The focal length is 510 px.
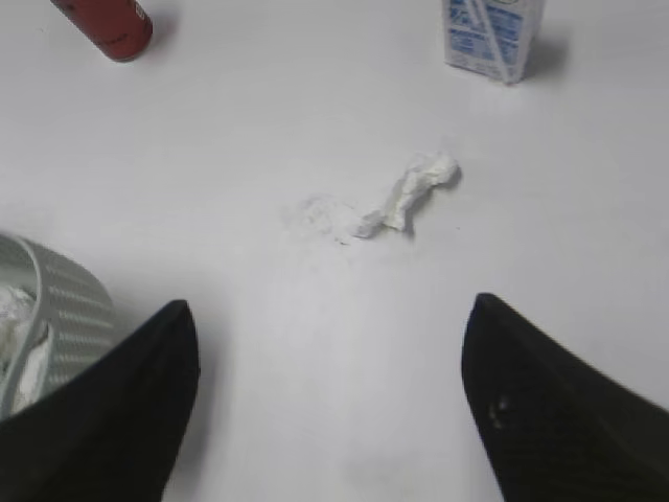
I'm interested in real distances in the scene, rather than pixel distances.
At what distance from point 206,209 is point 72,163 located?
0.472 feet

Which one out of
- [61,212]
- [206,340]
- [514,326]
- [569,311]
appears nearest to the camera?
[514,326]

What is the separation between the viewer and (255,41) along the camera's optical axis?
0.464 metres

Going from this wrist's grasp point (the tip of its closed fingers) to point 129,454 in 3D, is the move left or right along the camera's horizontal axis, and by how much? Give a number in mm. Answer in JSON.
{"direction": "left", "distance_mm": 33}

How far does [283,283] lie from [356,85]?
176 mm

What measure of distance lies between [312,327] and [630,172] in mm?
249

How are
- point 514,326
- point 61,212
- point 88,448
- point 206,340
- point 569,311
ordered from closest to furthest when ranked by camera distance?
point 88,448 → point 514,326 → point 569,311 → point 206,340 → point 61,212

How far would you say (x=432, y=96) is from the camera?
16.17 inches

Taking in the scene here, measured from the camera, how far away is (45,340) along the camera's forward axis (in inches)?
10.68

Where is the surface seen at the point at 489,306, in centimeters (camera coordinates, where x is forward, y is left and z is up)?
(11.1, -3.3, -1.6)

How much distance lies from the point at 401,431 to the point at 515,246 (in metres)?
0.149

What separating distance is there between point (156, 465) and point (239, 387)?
0.287m

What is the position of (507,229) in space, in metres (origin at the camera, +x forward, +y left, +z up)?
(0.366, -0.121, 0.002)

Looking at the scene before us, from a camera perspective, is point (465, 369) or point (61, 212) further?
point (61, 212)

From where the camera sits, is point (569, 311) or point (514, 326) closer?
point (514, 326)

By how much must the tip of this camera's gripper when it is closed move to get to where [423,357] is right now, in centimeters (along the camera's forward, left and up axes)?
(23.1, -6.1, -6.0)

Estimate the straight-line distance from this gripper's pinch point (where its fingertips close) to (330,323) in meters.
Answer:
0.254

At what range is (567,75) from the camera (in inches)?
15.44

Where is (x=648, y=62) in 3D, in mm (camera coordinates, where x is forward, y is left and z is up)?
(382, -230, 125)

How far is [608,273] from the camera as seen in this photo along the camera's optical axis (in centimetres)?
34.3

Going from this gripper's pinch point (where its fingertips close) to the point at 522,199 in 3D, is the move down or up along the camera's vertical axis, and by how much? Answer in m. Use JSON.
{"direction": "up", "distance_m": 0.049}

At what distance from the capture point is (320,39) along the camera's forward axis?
17.73 inches

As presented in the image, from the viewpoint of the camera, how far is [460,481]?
0.326 m

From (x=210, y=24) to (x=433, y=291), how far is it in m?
0.321

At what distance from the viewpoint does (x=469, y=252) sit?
14.42 inches

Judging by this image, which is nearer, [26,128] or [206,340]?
[206,340]

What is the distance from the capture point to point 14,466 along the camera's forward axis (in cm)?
6.2
